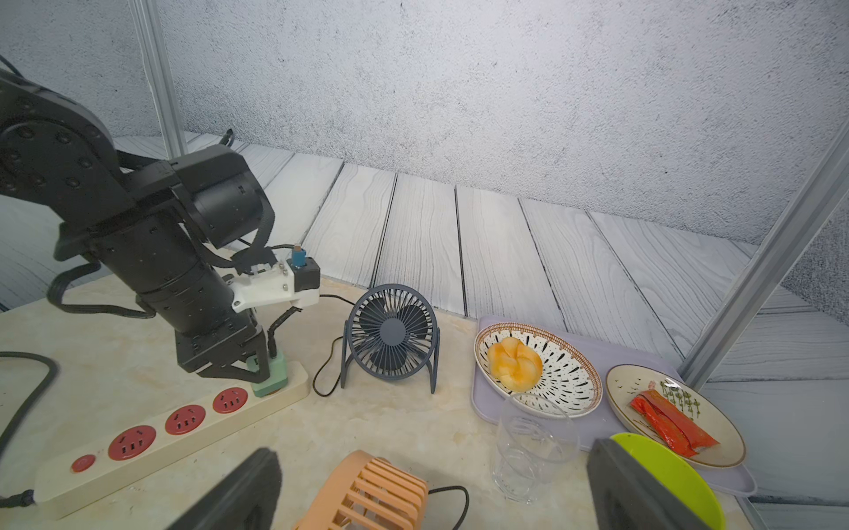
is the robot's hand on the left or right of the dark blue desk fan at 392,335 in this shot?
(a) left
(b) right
b
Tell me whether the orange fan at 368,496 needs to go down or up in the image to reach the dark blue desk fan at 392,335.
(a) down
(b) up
b
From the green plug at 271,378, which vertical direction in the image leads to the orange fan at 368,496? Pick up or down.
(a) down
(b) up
a
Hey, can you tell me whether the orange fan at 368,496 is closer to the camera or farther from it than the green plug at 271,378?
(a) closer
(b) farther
a
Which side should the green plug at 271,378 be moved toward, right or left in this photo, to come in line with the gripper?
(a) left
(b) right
b
